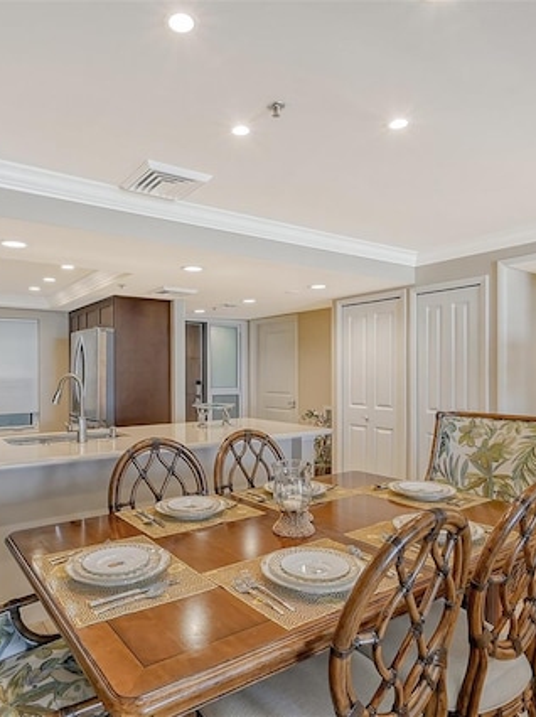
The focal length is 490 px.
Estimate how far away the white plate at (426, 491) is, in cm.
212.3
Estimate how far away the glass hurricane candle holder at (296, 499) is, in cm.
169.2
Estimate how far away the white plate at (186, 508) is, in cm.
191.3
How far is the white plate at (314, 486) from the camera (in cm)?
221.1
